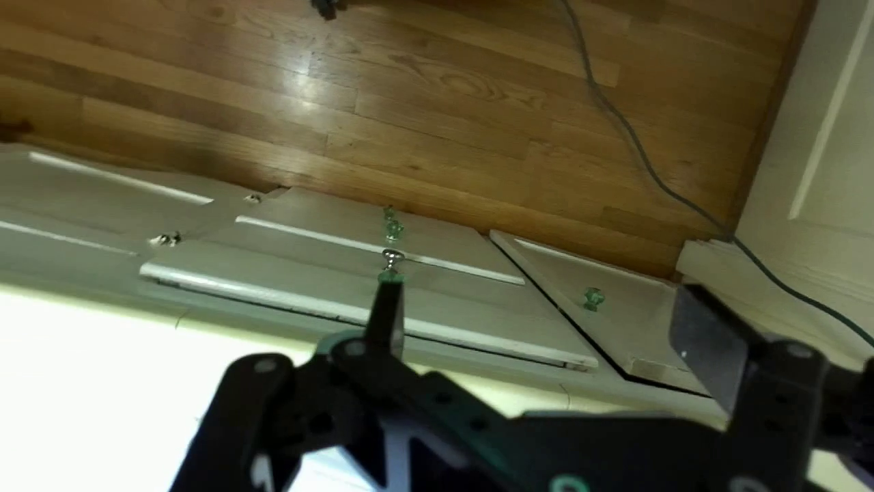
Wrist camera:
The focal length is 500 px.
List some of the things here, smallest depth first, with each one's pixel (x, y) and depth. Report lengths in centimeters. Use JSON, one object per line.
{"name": "white cabinet door", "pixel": [264, 262], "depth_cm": 53.1}
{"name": "white cabinet door", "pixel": [61, 215], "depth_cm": 55.0}
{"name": "white cabinet door", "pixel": [631, 325], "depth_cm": 64.7}
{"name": "green glass knob", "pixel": [594, 297], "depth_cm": 66.5}
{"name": "green glass knob", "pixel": [394, 228], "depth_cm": 85.4}
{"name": "white cabinet door", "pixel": [321, 216], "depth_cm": 85.5}
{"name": "white cabinet door", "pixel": [810, 205], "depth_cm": 101.6}

